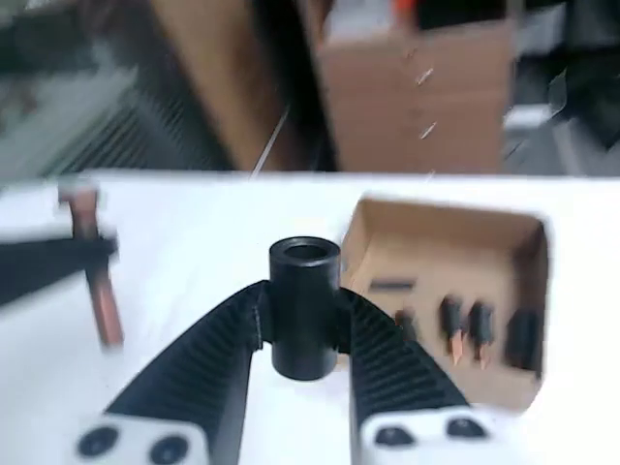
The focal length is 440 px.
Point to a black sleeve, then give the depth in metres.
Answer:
(305, 292), 0.127 metres

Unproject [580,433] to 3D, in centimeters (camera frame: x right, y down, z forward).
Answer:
(21.2, 16.3, 35.3)

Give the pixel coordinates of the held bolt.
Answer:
[106,312]

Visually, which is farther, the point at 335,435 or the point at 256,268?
the point at 256,268

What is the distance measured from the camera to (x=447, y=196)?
1.913 ft

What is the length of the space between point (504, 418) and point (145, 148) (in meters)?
1.072

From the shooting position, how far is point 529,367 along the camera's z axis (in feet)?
1.251

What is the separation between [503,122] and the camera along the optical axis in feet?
4.982

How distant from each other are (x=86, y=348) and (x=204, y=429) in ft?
1.655

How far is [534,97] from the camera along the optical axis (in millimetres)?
2428

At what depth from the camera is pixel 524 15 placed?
2294mm

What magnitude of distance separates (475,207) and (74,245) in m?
0.390

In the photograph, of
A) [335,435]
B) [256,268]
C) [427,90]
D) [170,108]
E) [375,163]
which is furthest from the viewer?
[375,163]

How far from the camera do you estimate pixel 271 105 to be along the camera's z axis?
176.9cm

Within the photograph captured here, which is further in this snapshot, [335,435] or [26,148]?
[26,148]

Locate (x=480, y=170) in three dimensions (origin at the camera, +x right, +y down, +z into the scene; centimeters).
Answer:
(63.0, -24.0, 169.8)

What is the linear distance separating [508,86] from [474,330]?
4.040 feet

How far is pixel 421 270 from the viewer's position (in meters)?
0.495

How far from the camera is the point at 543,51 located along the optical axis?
242.2cm
